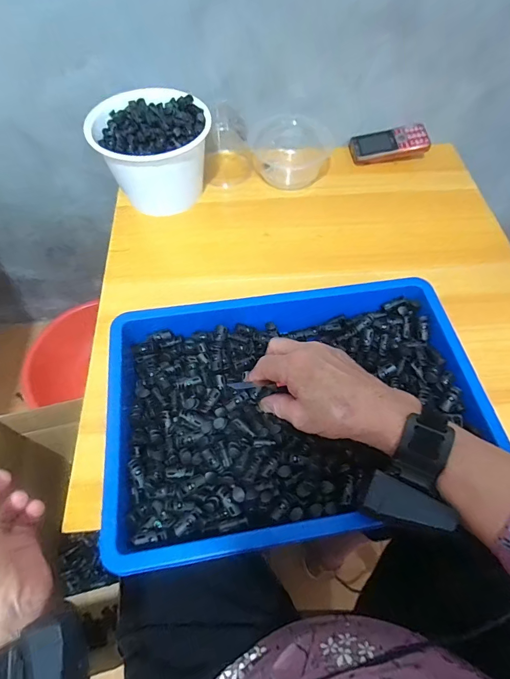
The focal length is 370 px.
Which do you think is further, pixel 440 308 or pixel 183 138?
pixel 183 138

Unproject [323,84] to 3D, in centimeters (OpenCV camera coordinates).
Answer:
(10.7, -40.0, 57.9)

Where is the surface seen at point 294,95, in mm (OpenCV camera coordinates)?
(64, -390, 590)

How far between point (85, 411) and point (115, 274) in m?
0.199

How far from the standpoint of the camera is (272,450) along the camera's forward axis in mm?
352

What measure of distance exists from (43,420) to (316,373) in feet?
1.935

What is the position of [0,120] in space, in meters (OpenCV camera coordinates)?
(-0.398, -0.343, 0.585)

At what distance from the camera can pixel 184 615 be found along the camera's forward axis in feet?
1.245

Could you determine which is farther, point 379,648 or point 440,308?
point 440,308

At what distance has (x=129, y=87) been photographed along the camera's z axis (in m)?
0.561

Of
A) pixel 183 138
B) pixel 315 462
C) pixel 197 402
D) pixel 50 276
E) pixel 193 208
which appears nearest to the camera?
pixel 315 462

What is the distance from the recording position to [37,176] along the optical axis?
675 mm

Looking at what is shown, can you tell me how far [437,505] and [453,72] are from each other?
2.190 ft

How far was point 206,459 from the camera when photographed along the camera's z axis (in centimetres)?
34.9

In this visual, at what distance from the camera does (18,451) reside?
679 mm

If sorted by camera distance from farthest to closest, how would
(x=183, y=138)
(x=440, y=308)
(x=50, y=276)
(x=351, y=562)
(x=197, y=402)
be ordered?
1. (x=50, y=276)
2. (x=351, y=562)
3. (x=183, y=138)
4. (x=440, y=308)
5. (x=197, y=402)

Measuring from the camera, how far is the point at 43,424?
68.9 cm

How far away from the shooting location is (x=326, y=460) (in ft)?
1.102

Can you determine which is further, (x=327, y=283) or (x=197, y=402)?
(x=327, y=283)

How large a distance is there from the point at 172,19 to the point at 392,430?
599mm

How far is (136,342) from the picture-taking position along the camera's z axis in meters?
0.433

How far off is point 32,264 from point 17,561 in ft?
2.541

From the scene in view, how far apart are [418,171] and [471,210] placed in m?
0.120
